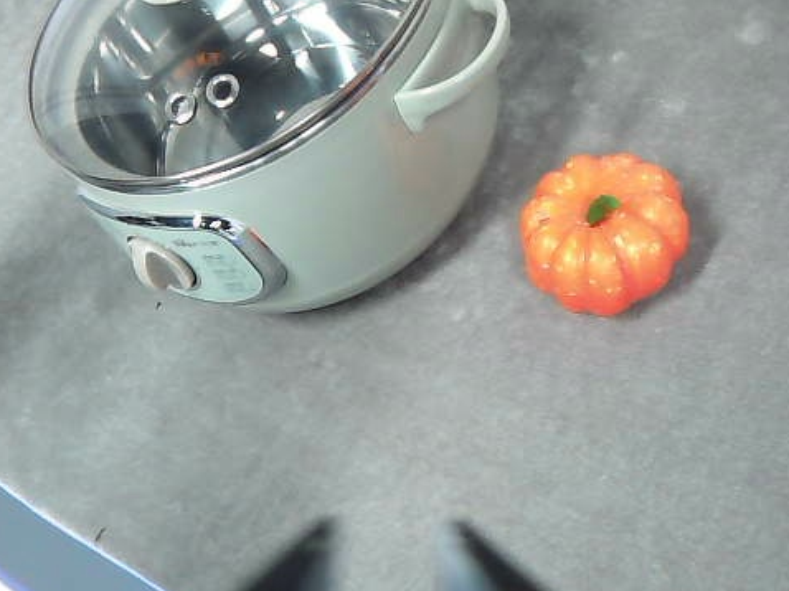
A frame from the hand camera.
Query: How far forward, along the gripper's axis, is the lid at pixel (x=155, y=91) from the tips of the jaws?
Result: 0.404 m
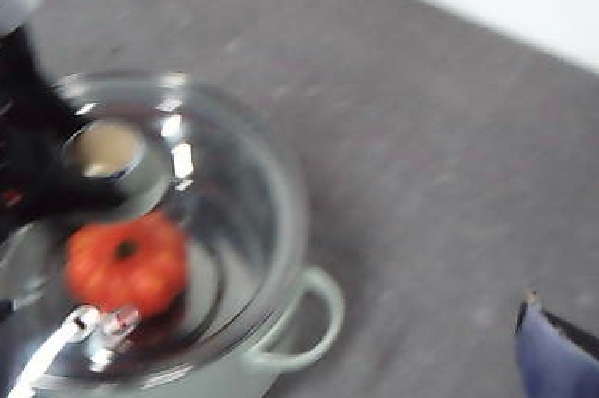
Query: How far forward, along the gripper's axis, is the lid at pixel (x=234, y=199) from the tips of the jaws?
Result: 0.378 m
